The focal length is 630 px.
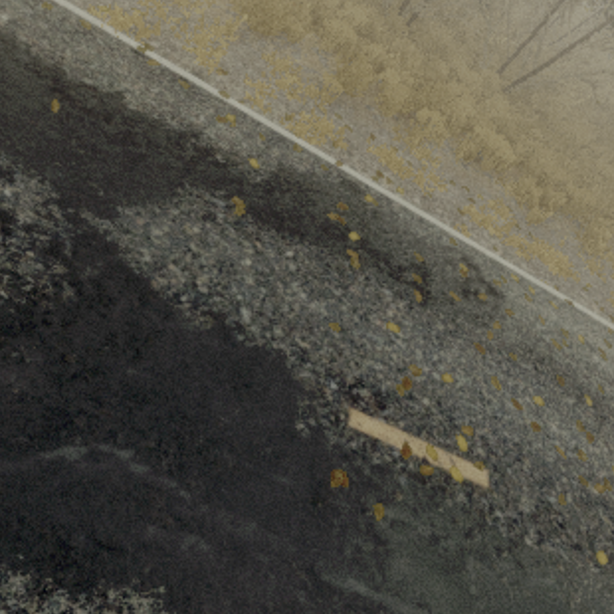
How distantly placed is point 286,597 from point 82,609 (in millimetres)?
1242

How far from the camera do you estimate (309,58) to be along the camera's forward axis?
9.66m

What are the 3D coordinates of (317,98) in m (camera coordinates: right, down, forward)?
(0.18, -3.11, 9.02)

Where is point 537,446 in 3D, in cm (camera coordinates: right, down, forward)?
(241, 139, 662)

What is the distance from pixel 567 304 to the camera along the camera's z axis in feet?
29.5

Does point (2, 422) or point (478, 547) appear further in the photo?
point (478, 547)

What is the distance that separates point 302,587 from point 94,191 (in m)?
3.46

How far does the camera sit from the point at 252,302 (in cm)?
574

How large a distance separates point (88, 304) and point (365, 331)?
2.57 metres

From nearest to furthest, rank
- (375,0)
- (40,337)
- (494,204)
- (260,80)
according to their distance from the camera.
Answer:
1. (40,337)
2. (260,80)
3. (494,204)
4. (375,0)

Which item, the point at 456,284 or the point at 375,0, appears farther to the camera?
the point at 375,0

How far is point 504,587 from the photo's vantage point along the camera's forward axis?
17.8 feet

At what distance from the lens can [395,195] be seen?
829cm

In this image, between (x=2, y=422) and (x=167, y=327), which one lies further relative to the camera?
(x=167, y=327)

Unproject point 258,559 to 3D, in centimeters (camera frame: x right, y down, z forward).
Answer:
(-27, 158, 454)

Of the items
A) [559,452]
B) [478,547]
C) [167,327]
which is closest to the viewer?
[167,327]

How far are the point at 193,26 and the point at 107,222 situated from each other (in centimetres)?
431

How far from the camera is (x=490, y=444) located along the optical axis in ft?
20.5

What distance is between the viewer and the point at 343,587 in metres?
4.73

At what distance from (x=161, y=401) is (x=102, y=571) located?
43.6 inches

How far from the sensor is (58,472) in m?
4.22

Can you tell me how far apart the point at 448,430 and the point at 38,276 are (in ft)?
12.3

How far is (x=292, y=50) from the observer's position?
31.2ft
